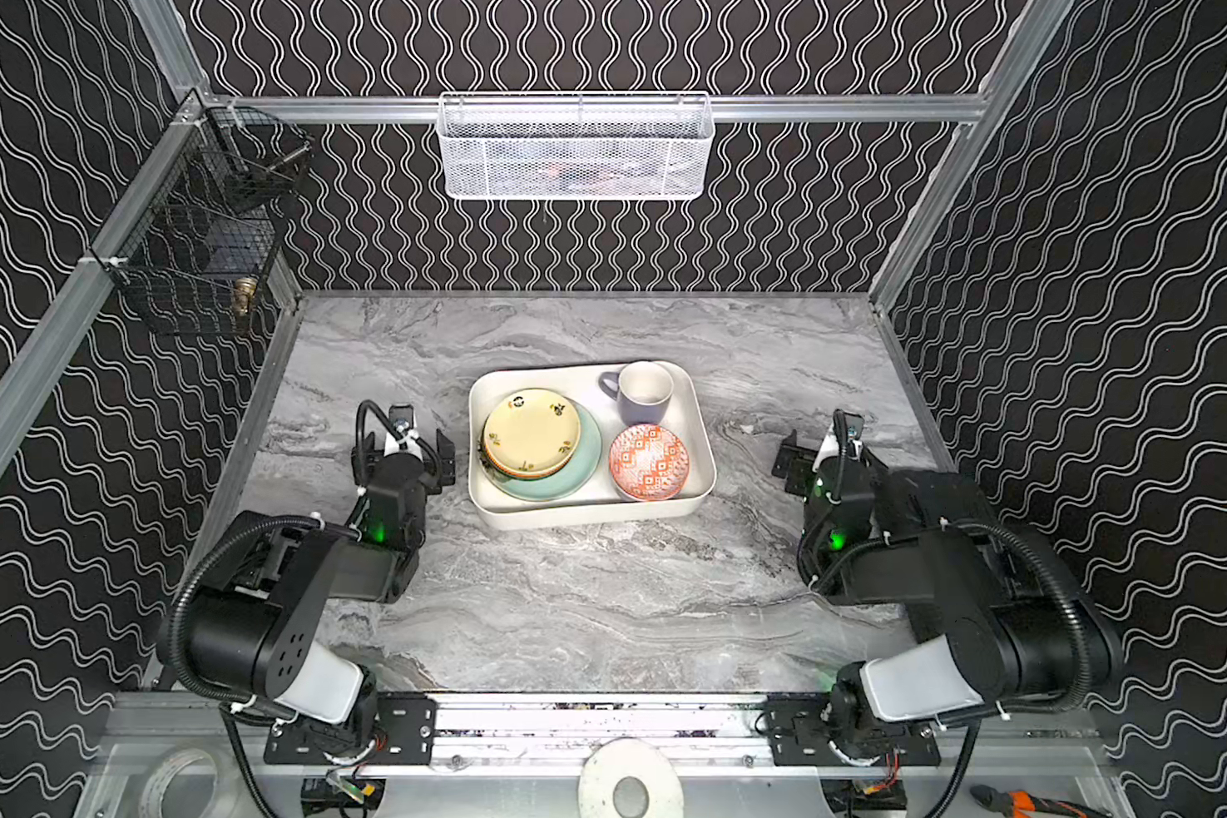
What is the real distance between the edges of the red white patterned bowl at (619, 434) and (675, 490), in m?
0.117
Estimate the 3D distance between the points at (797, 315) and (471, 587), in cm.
78.7
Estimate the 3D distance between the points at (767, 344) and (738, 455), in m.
0.258
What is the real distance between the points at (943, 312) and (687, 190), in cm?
52.1
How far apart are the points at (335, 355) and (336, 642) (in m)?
0.507
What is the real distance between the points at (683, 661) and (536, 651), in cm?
19.2
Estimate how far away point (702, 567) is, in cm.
89.3
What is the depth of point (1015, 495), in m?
0.895
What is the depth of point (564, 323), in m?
1.184
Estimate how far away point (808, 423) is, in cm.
104.4
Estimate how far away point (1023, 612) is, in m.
0.469
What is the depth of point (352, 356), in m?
1.133
